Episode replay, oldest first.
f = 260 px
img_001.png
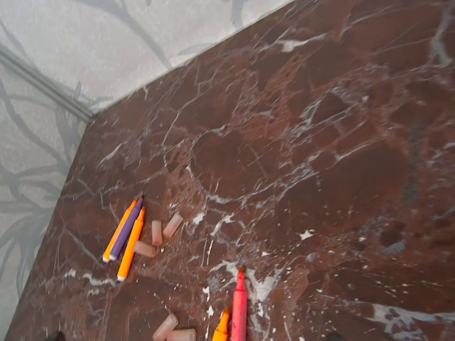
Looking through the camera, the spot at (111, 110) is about 75.8 centimetres away.
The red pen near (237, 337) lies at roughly 26.4 centimetres from the camera.
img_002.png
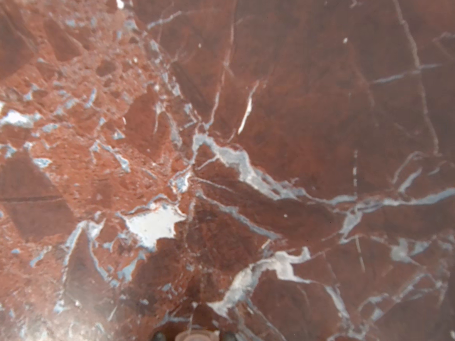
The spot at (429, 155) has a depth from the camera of 11.7 centimetres.
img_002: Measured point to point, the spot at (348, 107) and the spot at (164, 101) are 7.2 centimetres apart.
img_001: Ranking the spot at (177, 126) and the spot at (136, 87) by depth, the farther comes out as the spot at (136, 87).
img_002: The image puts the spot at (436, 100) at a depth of 12.0 centimetres.
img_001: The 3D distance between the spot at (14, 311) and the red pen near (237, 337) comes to 71.0 centimetres.
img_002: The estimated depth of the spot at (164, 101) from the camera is 9.9 centimetres.
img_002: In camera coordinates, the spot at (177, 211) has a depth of 9.6 centimetres.
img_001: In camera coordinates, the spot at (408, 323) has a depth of 22.2 centimetres.
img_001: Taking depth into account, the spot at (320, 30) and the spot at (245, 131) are 17.6 centimetres apart.
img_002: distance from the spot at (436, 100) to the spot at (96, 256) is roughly 14.5 centimetres
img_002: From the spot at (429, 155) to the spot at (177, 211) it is 10.2 centimetres.
